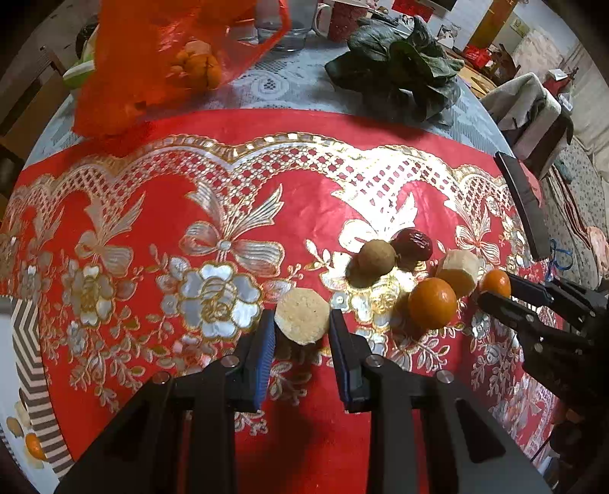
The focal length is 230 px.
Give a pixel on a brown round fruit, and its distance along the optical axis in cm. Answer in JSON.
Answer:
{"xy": [376, 257], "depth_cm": 13.2}

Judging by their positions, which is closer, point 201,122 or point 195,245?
point 195,245

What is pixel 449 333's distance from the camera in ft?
0.476

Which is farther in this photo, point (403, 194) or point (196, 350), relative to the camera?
point (403, 194)

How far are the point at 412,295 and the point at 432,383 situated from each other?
75 mm

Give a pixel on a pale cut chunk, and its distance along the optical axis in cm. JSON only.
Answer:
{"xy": [302, 319], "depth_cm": 11.7}

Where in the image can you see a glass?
[297,30]

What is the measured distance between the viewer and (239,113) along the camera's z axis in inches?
7.10

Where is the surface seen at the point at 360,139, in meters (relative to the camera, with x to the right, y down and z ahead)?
(0.053, -0.105, 0.188)

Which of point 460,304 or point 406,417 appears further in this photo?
point 460,304

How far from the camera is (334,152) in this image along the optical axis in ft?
0.583

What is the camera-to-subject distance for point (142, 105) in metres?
0.151

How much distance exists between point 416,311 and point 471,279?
0.161ft

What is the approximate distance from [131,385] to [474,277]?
24.4 centimetres

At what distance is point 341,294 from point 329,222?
0.050m

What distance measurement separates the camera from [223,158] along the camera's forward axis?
163 millimetres

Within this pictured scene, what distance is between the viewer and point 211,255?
14.0cm

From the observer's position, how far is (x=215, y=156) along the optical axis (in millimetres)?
162

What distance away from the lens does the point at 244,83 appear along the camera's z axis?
208mm

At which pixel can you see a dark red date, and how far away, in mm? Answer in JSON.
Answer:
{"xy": [412, 243], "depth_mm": 144}

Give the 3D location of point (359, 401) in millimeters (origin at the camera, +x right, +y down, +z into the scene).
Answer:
(19, 48, 64)
